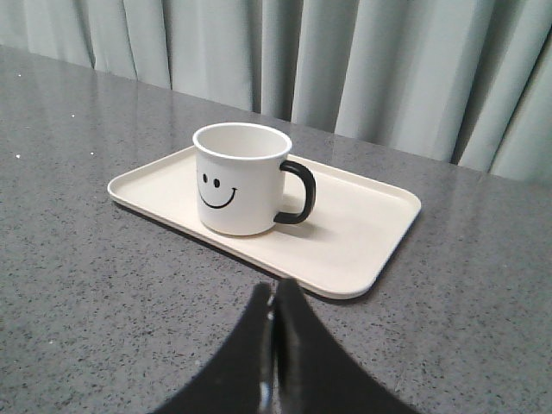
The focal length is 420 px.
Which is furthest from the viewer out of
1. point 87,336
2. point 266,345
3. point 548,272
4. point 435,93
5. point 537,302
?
point 435,93

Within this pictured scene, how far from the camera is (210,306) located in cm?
33.3

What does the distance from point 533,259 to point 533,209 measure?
121 millimetres

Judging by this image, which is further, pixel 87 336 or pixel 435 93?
pixel 435 93

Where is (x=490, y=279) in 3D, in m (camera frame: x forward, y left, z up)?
(0.392, -0.199, -0.075)

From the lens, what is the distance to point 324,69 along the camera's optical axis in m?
0.707

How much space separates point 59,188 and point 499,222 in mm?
497

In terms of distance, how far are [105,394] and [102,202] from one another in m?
0.242

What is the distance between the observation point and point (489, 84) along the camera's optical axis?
0.593 meters

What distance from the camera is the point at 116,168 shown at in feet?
1.742

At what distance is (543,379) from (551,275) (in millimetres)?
141

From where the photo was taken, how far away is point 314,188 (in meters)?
0.390

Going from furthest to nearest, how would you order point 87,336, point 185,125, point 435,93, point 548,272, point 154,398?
point 185,125 → point 435,93 → point 548,272 → point 87,336 → point 154,398

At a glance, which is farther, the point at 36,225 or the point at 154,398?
the point at 36,225

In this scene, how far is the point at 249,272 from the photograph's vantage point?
371 millimetres

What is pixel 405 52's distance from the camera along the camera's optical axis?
0.625m

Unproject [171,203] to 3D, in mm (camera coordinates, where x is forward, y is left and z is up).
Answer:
(461, 111, -8)

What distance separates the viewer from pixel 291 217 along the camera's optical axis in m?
0.410

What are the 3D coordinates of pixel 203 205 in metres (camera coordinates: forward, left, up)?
(0.411, 0.068, -0.008)

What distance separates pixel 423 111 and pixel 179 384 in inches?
20.23

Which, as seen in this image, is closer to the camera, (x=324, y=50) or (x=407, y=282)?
(x=407, y=282)

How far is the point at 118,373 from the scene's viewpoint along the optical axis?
10.79 inches

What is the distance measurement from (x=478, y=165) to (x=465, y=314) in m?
0.331
